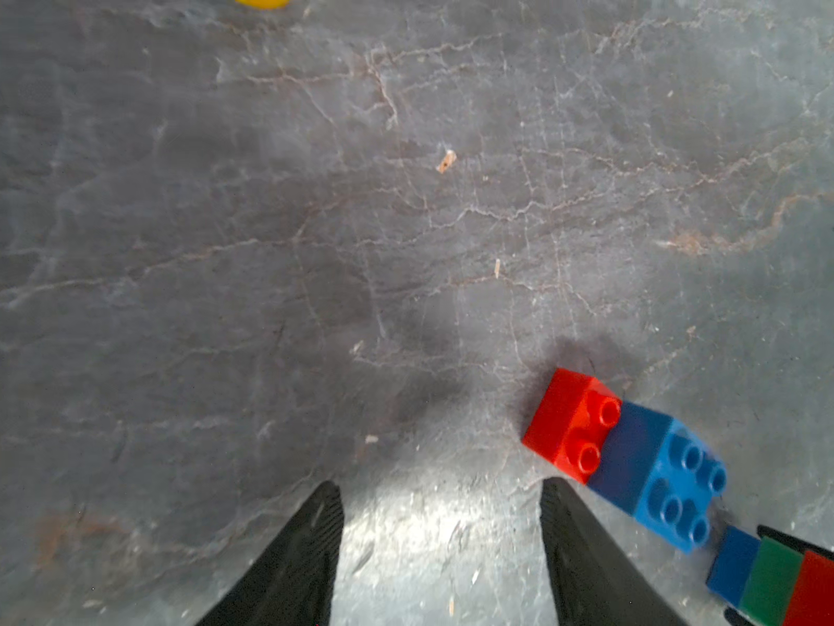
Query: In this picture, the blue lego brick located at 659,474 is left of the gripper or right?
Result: The blue lego brick located at 659,474? right.
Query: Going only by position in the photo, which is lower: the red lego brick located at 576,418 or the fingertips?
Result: The fingertips are lower in the photo.
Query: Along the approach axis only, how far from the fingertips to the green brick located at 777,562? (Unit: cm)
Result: 2.7 centimeters or so.
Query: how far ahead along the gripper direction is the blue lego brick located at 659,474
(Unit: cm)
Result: 1.2 centimeters from the fingertips.
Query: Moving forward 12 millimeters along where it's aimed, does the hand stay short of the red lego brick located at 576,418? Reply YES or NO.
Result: YES.
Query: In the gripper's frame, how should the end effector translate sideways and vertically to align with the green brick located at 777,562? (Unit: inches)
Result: To center the green brick located at 777,562 on the tool axis, the gripper moves 5.9 inches right and 3.0 inches down.
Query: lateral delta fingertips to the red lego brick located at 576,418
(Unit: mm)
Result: 48 millimeters right, more or less.
